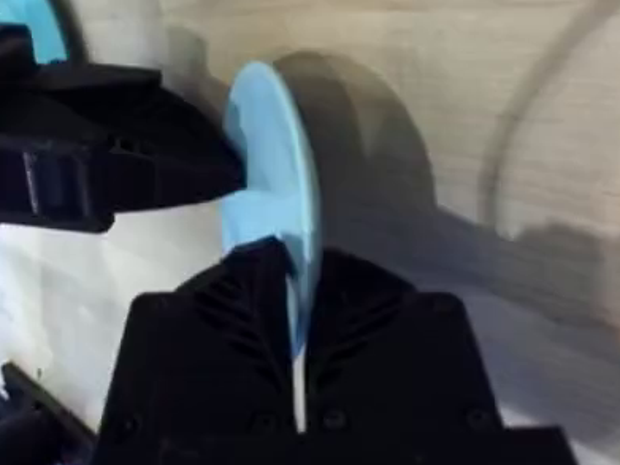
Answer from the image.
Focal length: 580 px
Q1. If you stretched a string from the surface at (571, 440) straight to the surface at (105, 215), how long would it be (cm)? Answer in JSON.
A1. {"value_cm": 17.9}

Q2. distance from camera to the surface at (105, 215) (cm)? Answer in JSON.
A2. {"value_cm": 21.4}

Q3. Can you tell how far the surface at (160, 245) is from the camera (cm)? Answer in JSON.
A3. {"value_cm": 32.8}

